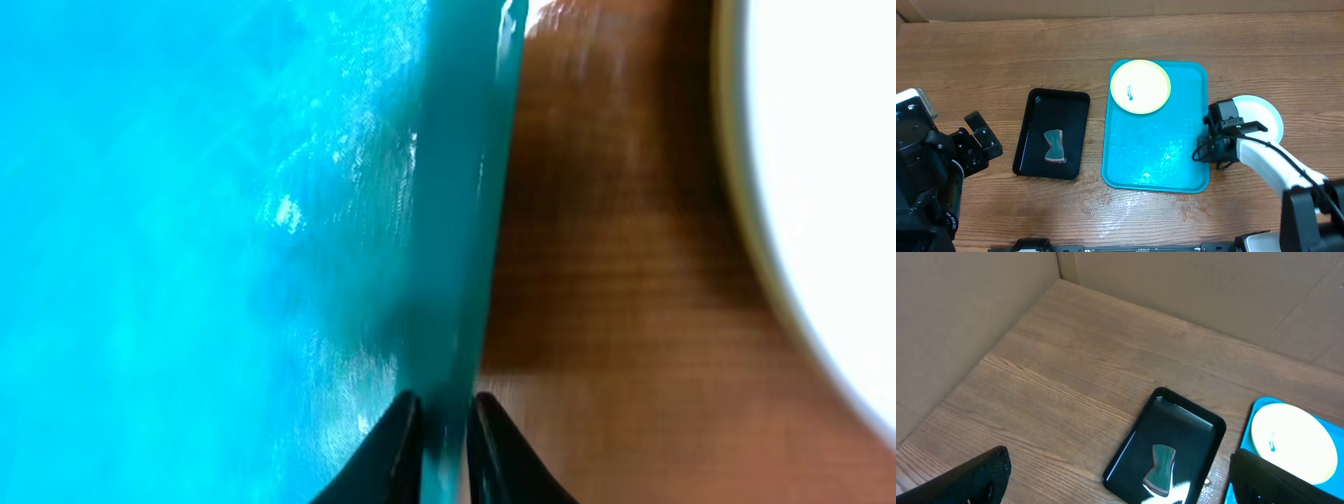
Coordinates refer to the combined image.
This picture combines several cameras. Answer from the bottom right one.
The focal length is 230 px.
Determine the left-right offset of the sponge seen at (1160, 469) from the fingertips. 0.088 m right.
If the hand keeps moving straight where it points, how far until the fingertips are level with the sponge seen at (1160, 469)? 0.289 m.
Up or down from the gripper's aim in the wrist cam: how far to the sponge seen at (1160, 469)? 0.326 m down.
